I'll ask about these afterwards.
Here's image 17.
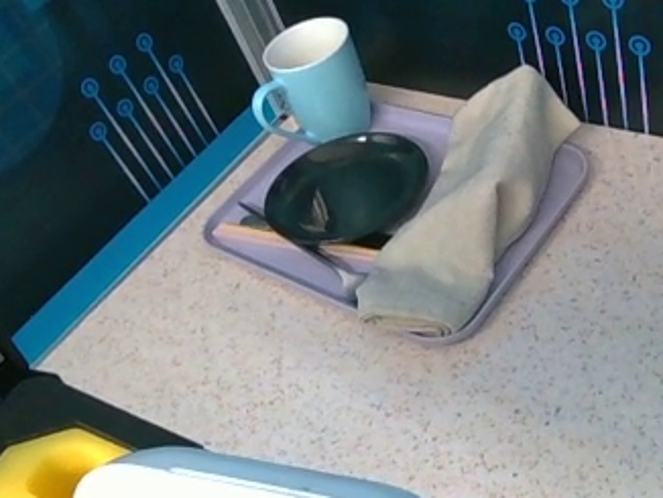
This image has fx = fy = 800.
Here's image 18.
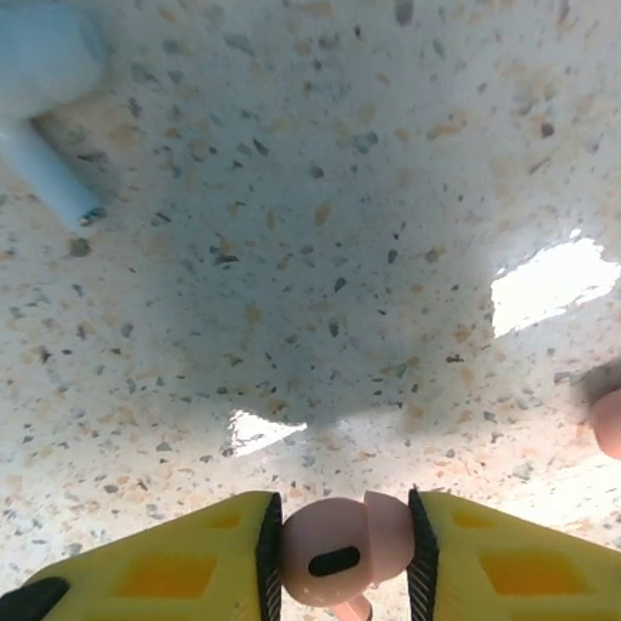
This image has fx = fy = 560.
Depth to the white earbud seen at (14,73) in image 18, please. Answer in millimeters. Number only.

71

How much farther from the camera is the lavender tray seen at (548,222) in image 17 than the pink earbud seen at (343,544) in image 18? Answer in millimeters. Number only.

540

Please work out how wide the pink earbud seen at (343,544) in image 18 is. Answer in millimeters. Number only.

20

